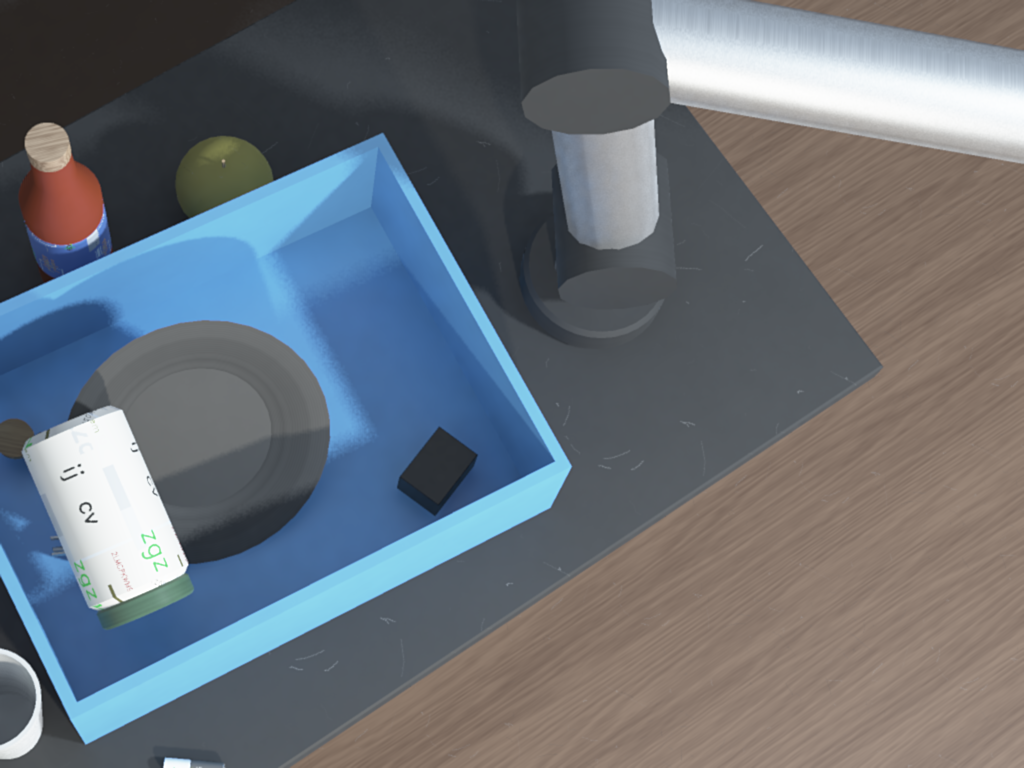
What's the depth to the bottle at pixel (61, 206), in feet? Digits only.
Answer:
4.7
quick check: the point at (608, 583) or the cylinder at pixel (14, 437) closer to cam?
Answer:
cylinder at pixel (14, 437)
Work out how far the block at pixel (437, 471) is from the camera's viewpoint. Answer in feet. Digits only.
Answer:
5.1
